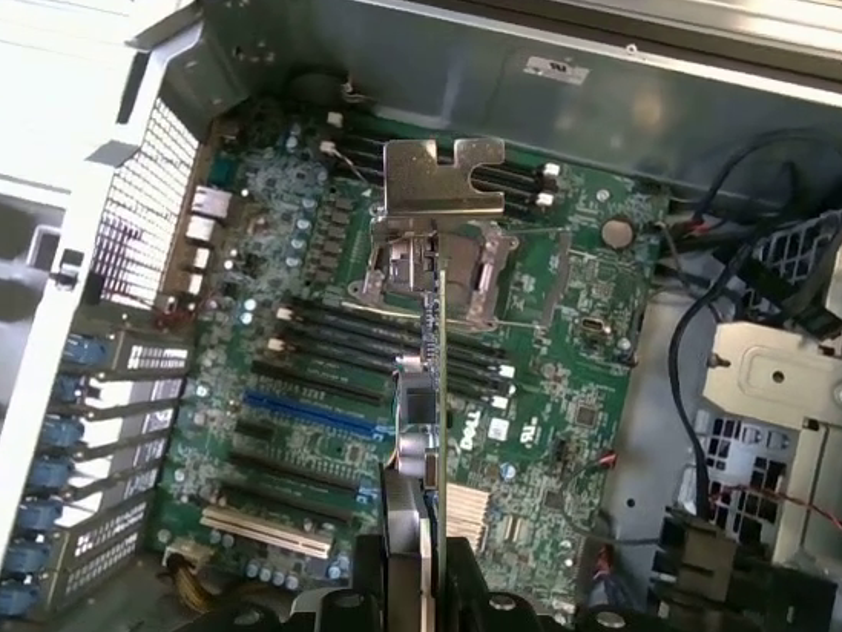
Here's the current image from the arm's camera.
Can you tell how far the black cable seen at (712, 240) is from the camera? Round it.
About 15 inches

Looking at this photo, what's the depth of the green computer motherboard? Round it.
About 16 inches

